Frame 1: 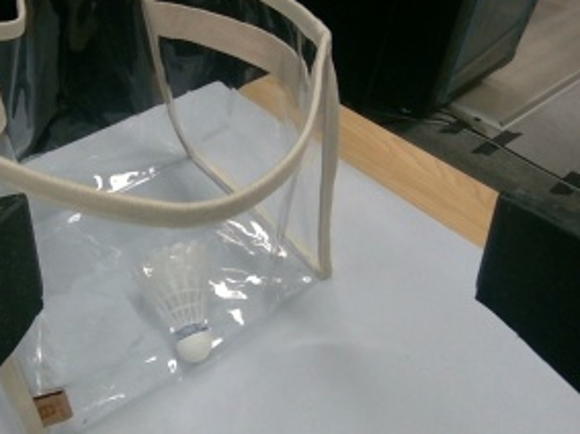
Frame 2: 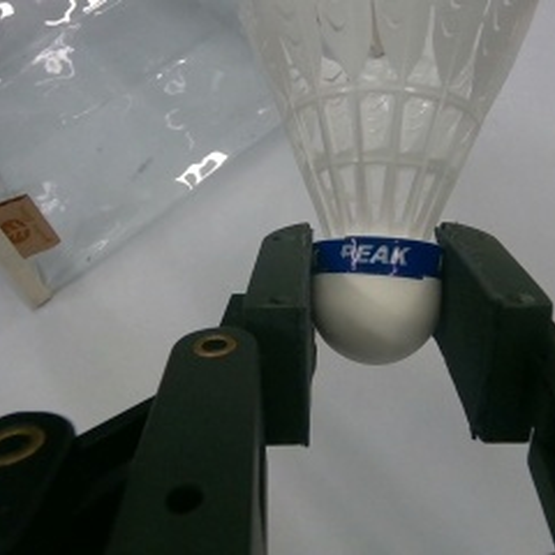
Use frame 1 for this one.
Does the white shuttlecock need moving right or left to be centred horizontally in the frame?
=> Right
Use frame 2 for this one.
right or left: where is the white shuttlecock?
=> Right
